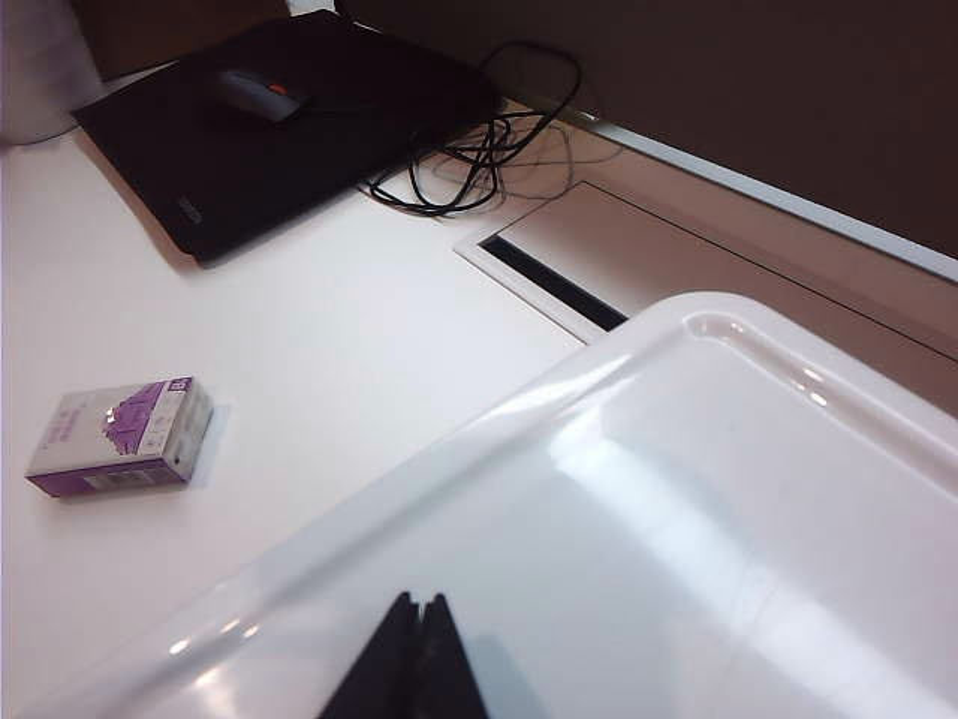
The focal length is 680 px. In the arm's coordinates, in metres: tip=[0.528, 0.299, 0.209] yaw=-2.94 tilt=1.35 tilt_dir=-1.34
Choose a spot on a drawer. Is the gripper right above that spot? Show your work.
Drawer: at (720, 511)
Where the gripper would land: below the image
Gap right in the image ≈ 0.074 m
Gap up in the image ≈ 0.099 m
Image right, in the arm's axes = (cos(yaw), sin(yaw)) = (cos(-2.94), sin(-2.94)) = (-0.980, -0.200)
Image up, in the arm's axes = (-sin(yaw), cos(yaw)) = (0.200, -0.980)
Move = gap right × image right + gap up × image up = 0.074 × (-0.980, -0.200) + 0.099 × (0.200, -0.980) = (-0.053, -0.112) m
Goal = tip + move = (0.528, 0.299) + (-0.053, -0.112) = (0.475, 0.187) m
Distance to move = √((-0.053)² + (-0.112)²) = 0.124 m
Lined up (within 0.02 m)? 0.124 ≥ 0.02, so no
